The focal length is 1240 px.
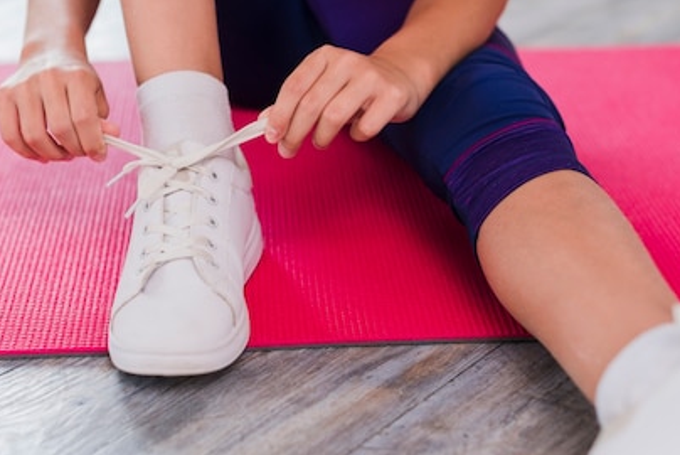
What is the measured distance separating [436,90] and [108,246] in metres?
0.33

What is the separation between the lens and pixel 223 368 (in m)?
0.94

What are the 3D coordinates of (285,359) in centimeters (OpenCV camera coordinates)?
(-4, 10, 96)

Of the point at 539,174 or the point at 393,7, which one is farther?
the point at 393,7

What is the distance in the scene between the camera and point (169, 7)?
102 centimetres

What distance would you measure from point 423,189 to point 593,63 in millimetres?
501

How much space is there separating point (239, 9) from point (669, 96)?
55cm

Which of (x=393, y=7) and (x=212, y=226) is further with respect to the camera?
(x=393, y=7)

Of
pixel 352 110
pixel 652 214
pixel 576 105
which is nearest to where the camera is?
pixel 352 110

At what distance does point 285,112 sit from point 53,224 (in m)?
0.35

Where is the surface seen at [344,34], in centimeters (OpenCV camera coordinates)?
(0, -19, 120)

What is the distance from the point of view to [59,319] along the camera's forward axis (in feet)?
3.30

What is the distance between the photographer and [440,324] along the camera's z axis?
3.25 feet

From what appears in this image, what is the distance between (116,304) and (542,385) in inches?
12.7

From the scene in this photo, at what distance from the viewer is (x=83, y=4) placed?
3.89 feet

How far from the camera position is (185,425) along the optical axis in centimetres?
88

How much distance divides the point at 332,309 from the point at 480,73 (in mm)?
241

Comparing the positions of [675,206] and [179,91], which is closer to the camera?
[179,91]

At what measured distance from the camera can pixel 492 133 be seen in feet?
3.27

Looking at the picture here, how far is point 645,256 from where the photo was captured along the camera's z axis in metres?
0.85

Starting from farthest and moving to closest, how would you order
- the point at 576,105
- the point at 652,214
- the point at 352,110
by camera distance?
1. the point at 576,105
2. the point at 652,214
3. the point at 352,110

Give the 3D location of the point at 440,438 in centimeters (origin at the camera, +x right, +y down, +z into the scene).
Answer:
(7, 15, 86)

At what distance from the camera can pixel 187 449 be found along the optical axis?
0.85 m
